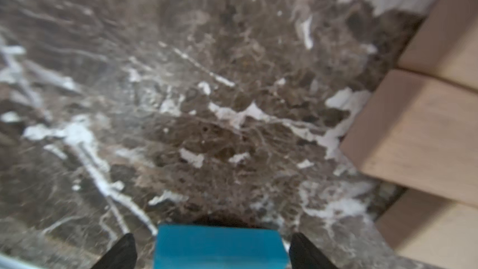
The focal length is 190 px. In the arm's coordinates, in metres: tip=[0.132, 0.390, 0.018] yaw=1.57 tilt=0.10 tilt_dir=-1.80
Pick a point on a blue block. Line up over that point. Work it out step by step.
Blue block: at (216, 259)
Spot straight below the gripper: (213, 245)
Error right in the picture ≈ 0.002 m
Error up in the picture ≈ 0.005 m (measured parallel to the ground, though from here the point appears below the landing spot)
Picture right, in the arm's axes = (cos(yaw), sin(yaw)) = (cos(1.57), sin(1.57)) = (0.001, 1.000)
Picture up, in the arm's axes = (-sin(yaw), cos(yaw)) = (-1.000, 0.001)
Move = error right × picture right + error up × picture up = 0.002 × (0.001, 1.000) + 0.005 × (-1.000, 0.001) = (-0.005, 0.002) m
Target = tip + move = (0.132, 0.390) + (-0.005, 0.002) = (0.127, 0.392) m
Length of the move = √((-0.005)² + 0.002²) = 0.005 m
Lined up before moving (within 0.02 m)? 0.005 < 0.02, so yes
